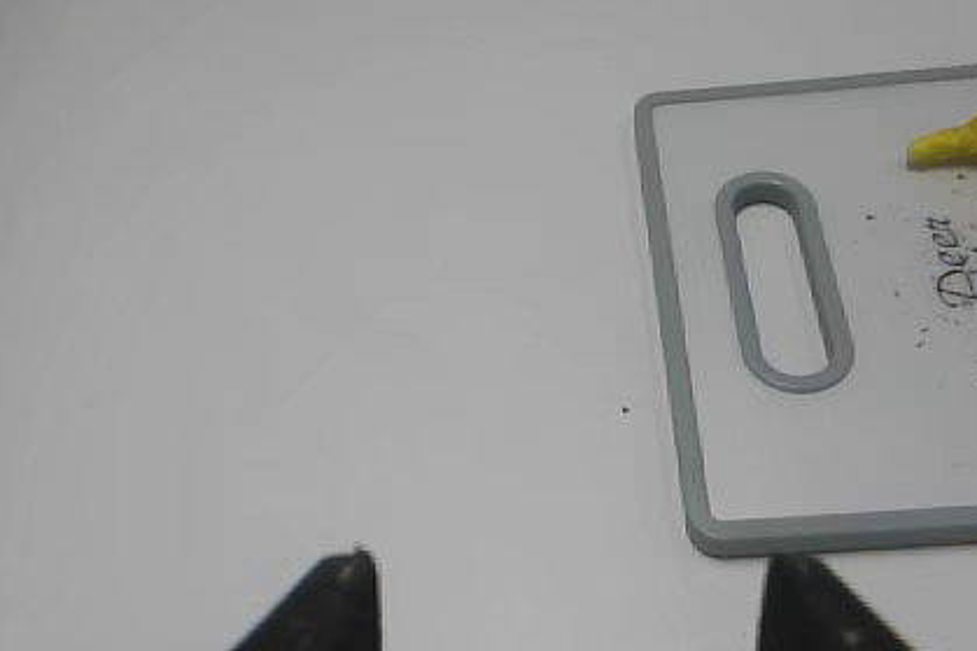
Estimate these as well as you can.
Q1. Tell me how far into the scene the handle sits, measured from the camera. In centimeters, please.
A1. 46.9 centimeters

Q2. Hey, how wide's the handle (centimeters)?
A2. 4.1 centimeters

